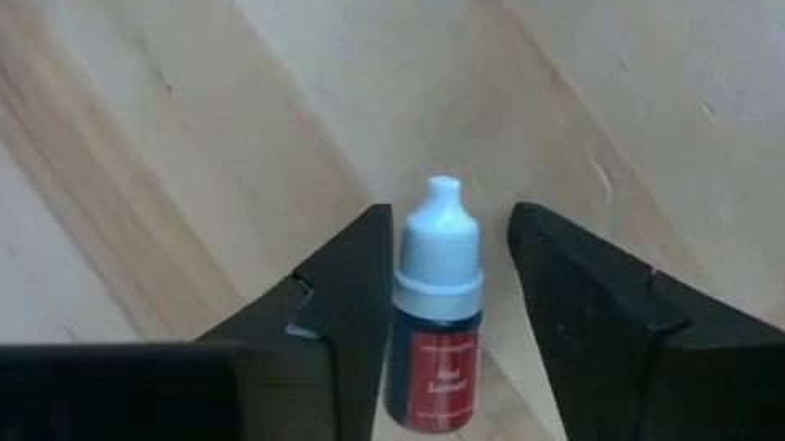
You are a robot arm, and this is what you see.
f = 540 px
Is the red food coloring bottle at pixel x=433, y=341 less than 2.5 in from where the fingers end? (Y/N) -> Y
